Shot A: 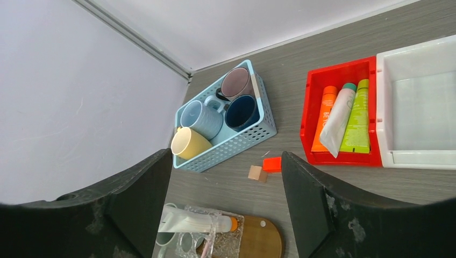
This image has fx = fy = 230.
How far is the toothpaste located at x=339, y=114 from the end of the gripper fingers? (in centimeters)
33
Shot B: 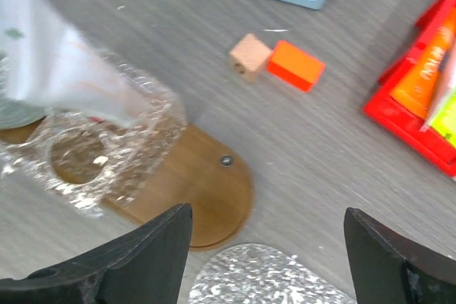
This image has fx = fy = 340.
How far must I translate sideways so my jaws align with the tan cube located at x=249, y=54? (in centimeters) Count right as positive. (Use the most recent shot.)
-2
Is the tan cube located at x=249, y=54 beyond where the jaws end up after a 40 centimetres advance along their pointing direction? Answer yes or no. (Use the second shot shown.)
No.
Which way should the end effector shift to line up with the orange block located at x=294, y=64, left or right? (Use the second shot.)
right
